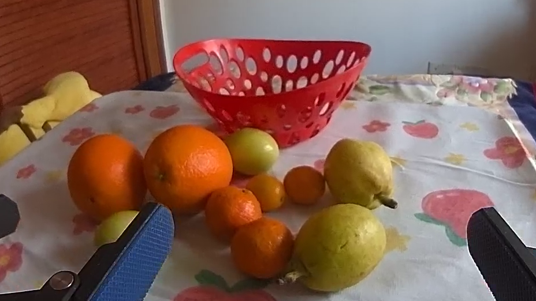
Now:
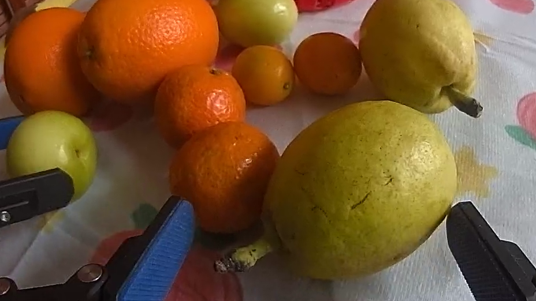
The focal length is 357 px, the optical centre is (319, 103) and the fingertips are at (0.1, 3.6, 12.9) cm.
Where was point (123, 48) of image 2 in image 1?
[188, 175]
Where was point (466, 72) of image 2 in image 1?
[387, 185]
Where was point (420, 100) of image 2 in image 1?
[363, 202]
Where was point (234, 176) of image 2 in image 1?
[276, 243]
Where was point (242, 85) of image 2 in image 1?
[258, 198]
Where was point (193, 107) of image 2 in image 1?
[237, 211]
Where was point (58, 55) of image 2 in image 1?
[124, 174]
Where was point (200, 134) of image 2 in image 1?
[246, 225]
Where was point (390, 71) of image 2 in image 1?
[345, 188]
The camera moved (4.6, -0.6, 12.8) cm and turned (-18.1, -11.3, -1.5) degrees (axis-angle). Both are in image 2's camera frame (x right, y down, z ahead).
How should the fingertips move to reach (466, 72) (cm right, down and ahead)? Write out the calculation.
Same point in image 1: (387, 185)
Lens distortion: small
Without the rotation = (387, 185) rotated by (18.1, 11.3, 1.5) degrees = (461, 75)
Shift in x = 461 - 466 = -5 px, too small to triangulate
Depth ≈ 15.4 cm
Right of the camera ≈ 6.8 cm
Down from the camera ≈ -1.4 cm
From the fingertips = (right, down, depth) - fingertips = (6.8, -1.4, 15.4) - (0.1, 3.6, 12.9) = (6.7, -5.0, 2.5) cm
Would the fingertips close on that exact spot? no
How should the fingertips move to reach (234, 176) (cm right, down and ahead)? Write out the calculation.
Same point in image 1: (276, 243)
Lens distortion: small
Without the rotation = (276, 243) rotated by (18.1, 11.3, 1.5) degrees = (346, 123)
Shift in x = 346 - 234 = 112 px
Pixels from centre = 346 - 319 = 27 px
Depth = (focal length * move right - pixels from centre * move ahead) / shift = (357 * 4.6 - 27 * 12.8) / 112 = (1642.2 - 345.6) / 112 = 1296.6 / 112 = 11.6 cm
Right of the camera ≈ -2.9 cm
Down from the camera ≈ 2.5 cm
From the fingertips = (right, down, depth) - fingertips = (-2.9, 2.5, 11.6) - (0.1, 3.6, 12.9) = (-3.0, -1.1, -1.3) cm
Would the fingertips close on that exact spot? maybe
